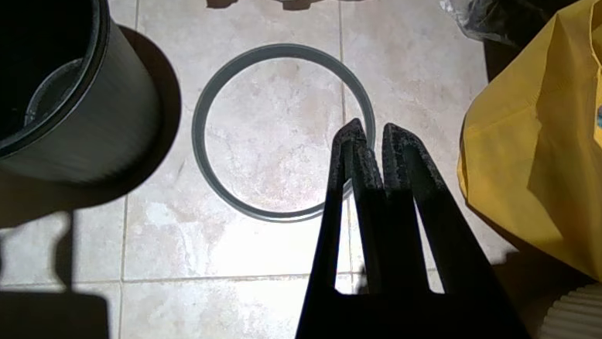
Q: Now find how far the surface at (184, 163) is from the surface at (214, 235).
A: 0.116 m.
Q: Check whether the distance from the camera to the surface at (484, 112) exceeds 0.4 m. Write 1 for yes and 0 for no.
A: 1
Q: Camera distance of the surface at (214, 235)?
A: 0.718 m.
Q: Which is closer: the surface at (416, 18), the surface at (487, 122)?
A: The surface at (487, 122).
